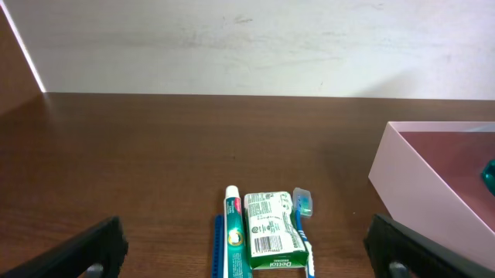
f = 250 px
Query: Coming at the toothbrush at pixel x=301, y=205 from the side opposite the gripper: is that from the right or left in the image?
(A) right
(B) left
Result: A
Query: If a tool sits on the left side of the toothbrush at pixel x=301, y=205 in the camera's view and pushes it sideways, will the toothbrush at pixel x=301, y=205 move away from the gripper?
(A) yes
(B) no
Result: A
